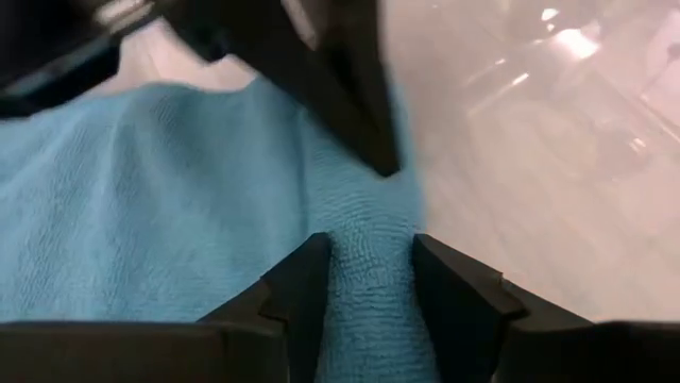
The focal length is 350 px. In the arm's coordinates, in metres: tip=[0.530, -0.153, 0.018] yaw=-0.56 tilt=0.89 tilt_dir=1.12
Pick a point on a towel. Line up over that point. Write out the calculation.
Towel: at (367, 310)
Where the gripper would land: (374, 255)
Offset right in the picture ≈ -0.002 m
Offset up in the picture ≈ -0.017 m
Picture right, in the arm's axes = (cos(yaw), sin(yaw)) = (cos(-0.56), sin(-0.56)) = (0.847, -0.531)
Picture up, in the arm's axes = (-sin(yaw), cos(yaw)) = (0.531, 0.847)
Move = offset right × picture right + offset up × picture up = -0.002 × (0.847, -0.531) + (-0.017) × (0.531, 0.847) = (-0.011, -0.013) m
Goal = tip + move = (0.530, -0.153) + (-0.011, -0.013) = (0.519, -0.166) m
Distance to move = √((-0.011)² + (-0.013)²) = 0.017 m
Lined up before moving (within 0.02 m)? 0.017 < 0.02, so yes
